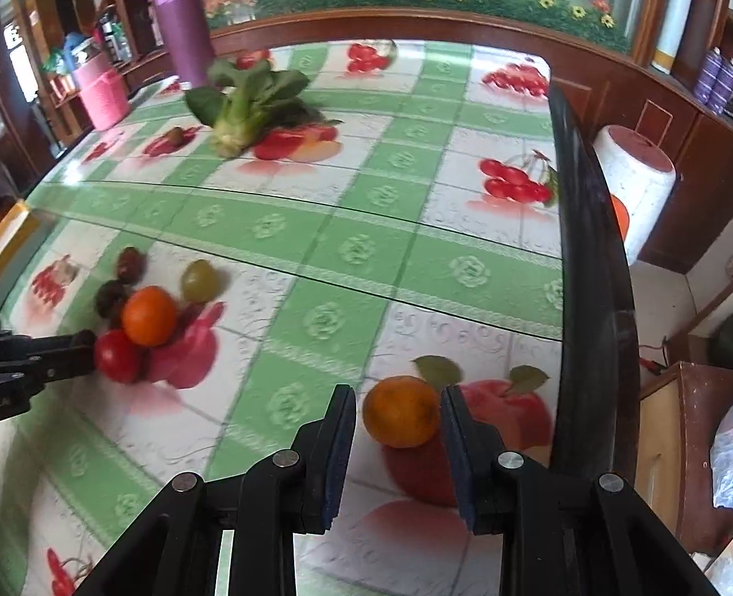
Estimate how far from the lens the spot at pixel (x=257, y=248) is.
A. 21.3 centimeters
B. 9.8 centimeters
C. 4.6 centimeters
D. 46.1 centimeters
A
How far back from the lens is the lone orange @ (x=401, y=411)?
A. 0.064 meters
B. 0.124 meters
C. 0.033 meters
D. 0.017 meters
B
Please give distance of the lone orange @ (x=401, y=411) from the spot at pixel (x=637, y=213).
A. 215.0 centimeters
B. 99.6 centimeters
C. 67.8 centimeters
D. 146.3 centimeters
B
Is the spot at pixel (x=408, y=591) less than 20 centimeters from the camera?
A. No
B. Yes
B
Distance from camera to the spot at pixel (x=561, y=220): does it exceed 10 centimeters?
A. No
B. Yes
B
